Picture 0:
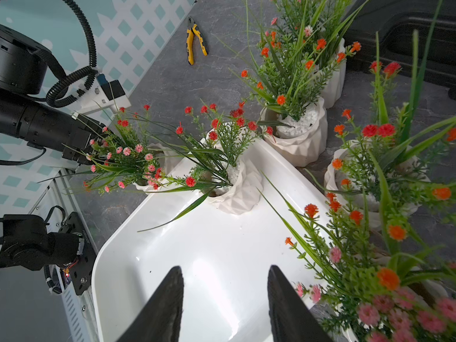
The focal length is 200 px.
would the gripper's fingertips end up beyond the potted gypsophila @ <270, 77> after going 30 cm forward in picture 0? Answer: yes
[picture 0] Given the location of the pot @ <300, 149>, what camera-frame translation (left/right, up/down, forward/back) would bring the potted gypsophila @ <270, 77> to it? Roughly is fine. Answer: right 5 cm / down 7 cm / forward 4 cm
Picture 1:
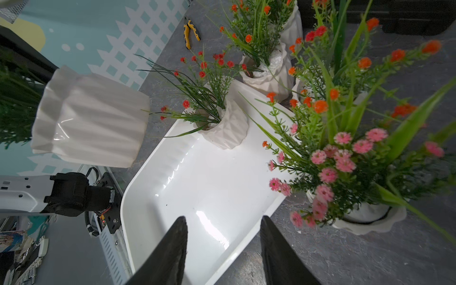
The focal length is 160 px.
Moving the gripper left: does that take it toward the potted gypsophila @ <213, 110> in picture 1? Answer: yes
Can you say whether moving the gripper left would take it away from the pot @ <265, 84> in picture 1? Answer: yes
